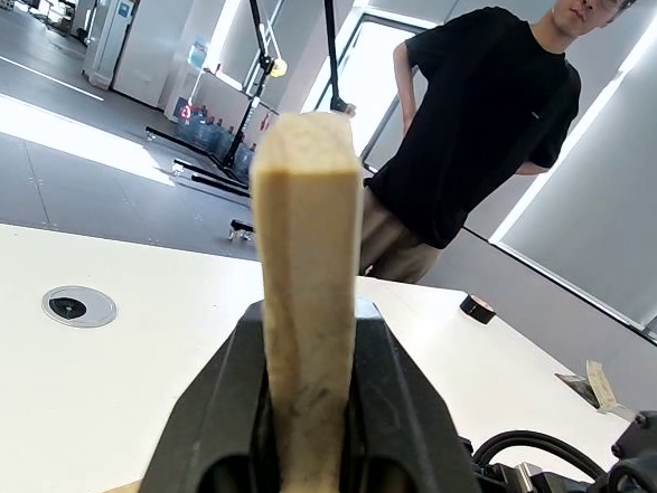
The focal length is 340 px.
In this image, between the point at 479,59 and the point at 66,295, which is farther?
the point at 479,59

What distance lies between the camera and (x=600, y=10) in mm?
984

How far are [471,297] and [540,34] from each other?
803 mm

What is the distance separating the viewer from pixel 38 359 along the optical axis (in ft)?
0.799

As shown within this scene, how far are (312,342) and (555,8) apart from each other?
1.376 meters

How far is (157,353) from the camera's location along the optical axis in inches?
12.04

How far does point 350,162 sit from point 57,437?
0.272m

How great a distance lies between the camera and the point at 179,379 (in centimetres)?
29.3

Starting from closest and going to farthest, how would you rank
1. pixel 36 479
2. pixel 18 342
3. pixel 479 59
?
pixel 36 479, pixel 18 342, pixel 479 59

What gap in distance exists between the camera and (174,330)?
13.56 inches

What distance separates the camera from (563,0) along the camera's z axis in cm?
102.2

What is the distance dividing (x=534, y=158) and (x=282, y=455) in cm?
132.2

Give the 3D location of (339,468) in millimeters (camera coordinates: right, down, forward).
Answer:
(2, 44, 64)

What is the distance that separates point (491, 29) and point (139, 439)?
1317mm

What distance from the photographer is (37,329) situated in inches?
10.43

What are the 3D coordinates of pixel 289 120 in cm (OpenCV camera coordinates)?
(-0.6, -2.0, 5.6)

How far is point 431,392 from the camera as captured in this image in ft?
0.196

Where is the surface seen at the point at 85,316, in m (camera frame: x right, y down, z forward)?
(-0.222, 0.064, 0.301)

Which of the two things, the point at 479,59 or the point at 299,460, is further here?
the point at 479,59

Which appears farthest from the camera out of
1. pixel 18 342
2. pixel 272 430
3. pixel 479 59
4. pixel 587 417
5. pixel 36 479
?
pixel 479 59

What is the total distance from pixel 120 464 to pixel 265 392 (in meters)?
0.228

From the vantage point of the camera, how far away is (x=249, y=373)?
61 mm

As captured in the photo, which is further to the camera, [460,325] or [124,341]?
[460,325]
